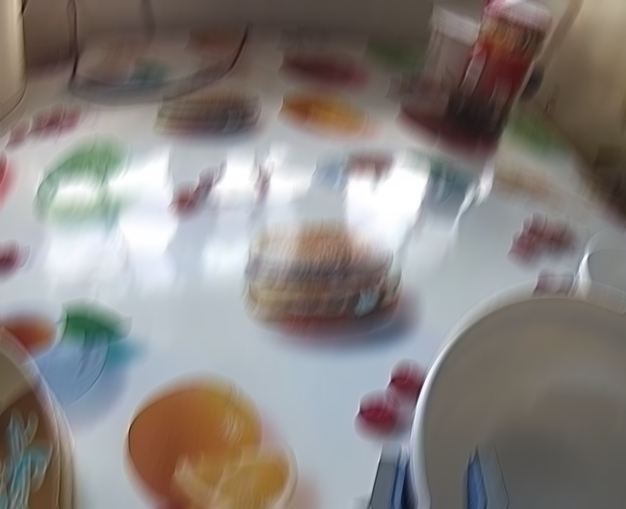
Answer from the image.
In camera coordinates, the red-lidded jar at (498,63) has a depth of 40.7 centimetres.
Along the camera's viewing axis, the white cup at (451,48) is 47.4 centimetres out.
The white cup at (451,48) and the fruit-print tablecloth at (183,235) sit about 35.0 centimetres from each other.
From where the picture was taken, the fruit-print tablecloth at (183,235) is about 30.2 centimetres away.
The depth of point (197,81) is 46.1 centimetres.
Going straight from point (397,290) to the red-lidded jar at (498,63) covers 26.4 centimetres.
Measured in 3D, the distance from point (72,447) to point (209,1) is 54.6 centimetres.
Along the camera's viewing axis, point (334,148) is 39.7 centimetres out.
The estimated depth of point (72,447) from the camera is 19.7 centimetres.
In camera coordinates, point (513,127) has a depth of 49.5 centimetres.
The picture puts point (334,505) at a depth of 19.2 centimetres.
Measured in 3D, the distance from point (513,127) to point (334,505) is 44.9 centimetres.
